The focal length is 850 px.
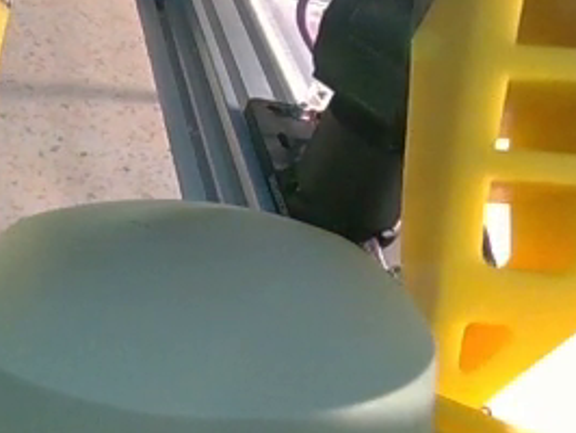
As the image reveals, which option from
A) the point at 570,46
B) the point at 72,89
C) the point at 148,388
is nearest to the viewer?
the point at 148,388

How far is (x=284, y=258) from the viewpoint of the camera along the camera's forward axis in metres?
0.085

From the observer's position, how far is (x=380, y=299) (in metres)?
0.080

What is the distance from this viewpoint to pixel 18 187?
395 millimetres

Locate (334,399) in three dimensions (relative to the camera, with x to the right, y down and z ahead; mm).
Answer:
(3, 13, 63)

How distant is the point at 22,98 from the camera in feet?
1.482

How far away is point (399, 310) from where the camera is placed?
0.079 meters

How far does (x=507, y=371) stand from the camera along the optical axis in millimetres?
98

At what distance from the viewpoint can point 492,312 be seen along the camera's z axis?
3.73 inches

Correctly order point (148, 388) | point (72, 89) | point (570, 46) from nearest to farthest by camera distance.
point (148, 388)
point (570, 46)
point (72, 89)

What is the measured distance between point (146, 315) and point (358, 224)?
38.7 cm

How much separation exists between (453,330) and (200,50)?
514mm

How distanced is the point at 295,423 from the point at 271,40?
0.593 metres

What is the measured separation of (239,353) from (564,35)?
0.175 ft

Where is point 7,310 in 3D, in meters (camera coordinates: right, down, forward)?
(-0.023, 0.008, 0.068)

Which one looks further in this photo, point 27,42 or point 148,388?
point 27,42

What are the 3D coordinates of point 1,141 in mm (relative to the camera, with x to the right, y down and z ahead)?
(-147, -38, 415)

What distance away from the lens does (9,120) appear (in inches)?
17.00

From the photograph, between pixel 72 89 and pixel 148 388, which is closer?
pixel 148 388

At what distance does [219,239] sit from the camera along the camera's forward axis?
0.087 meters

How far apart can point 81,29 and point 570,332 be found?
0.489 m

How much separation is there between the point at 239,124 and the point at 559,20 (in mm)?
435
